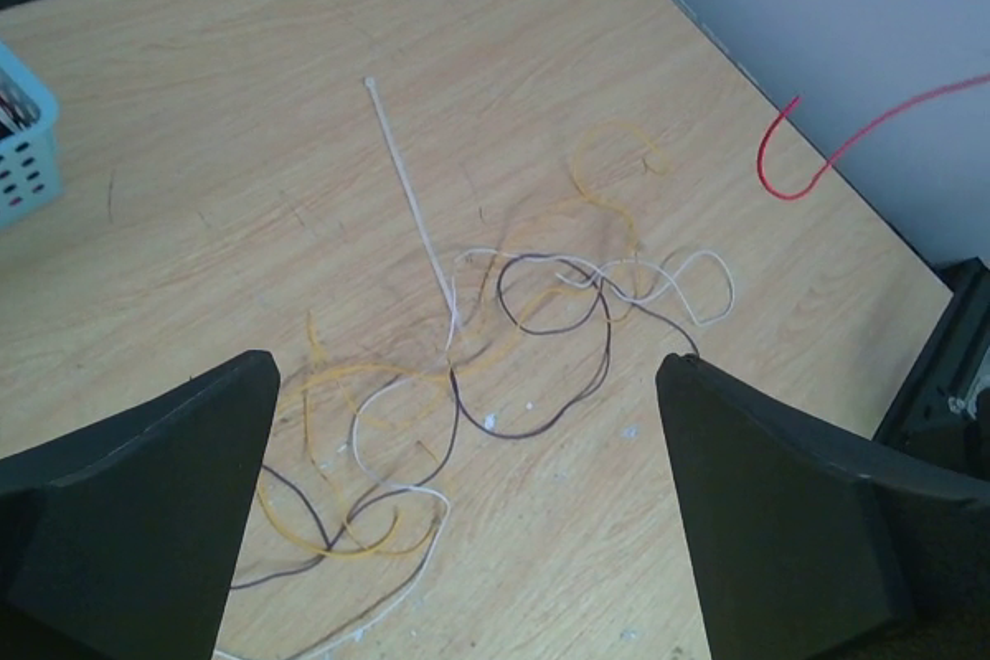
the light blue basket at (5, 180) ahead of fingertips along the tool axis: 205 millimetres
